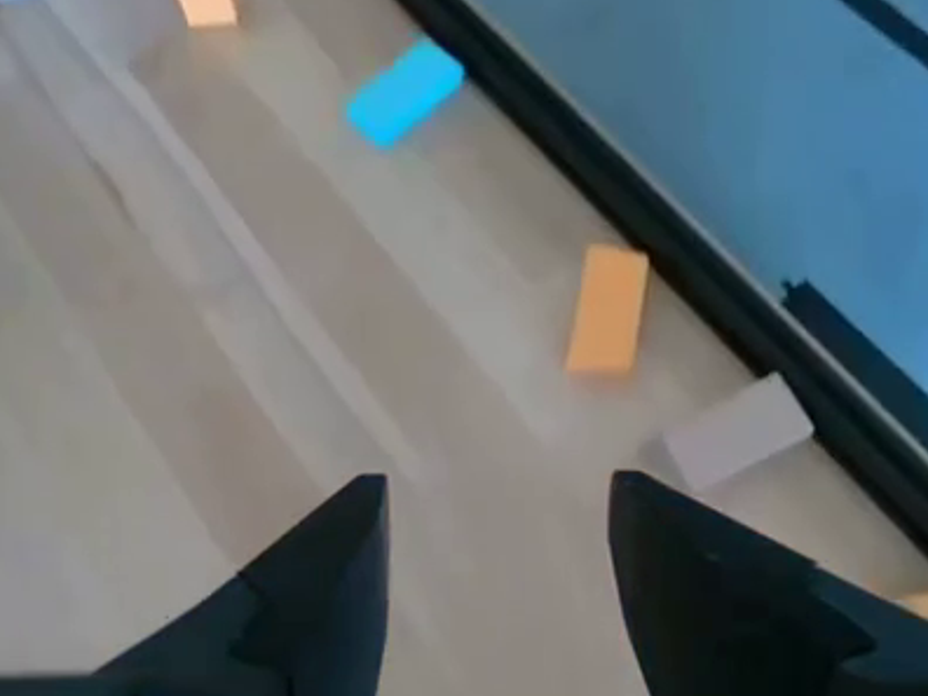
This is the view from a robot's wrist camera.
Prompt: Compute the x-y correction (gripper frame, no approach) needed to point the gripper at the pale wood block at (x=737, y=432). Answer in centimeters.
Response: right 11.9 cm; down 7.6 cm

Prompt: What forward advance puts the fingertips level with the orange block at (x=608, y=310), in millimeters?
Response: approx. 248 mm

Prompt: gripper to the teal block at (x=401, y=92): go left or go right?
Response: left

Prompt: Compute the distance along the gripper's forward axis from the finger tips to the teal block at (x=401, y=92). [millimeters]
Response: approx. 333 mm

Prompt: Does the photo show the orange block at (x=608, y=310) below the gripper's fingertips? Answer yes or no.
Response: no

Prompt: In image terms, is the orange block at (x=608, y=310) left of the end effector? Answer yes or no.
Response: no

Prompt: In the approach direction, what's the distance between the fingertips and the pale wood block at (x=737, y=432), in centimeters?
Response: approx. 19.6 cm

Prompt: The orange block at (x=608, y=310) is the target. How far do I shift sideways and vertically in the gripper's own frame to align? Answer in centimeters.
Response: right 7.3 cm; down 3.8 cm

